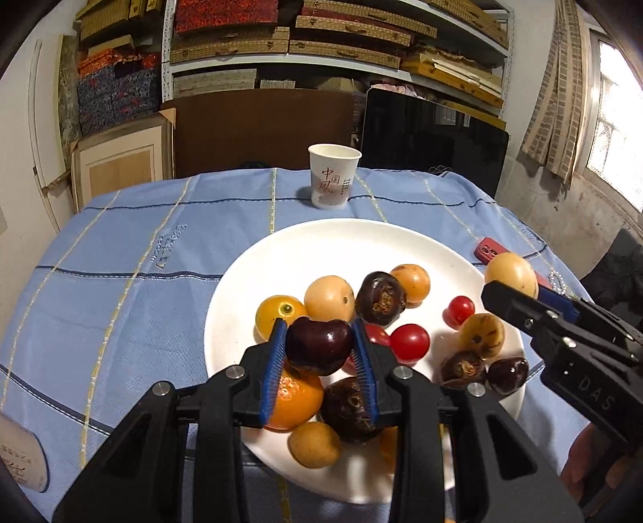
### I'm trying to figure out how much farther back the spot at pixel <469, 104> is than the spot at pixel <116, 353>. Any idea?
about 34.4 in

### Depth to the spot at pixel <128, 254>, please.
about 9.4 in

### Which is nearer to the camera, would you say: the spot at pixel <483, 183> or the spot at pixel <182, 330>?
the spot at pixel <182, 330>

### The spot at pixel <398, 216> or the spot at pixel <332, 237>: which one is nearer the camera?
the spot at pixel <332, 237>

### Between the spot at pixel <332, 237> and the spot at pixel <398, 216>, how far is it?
about 6.0 in

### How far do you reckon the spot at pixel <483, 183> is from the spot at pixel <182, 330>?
about 64.8 in

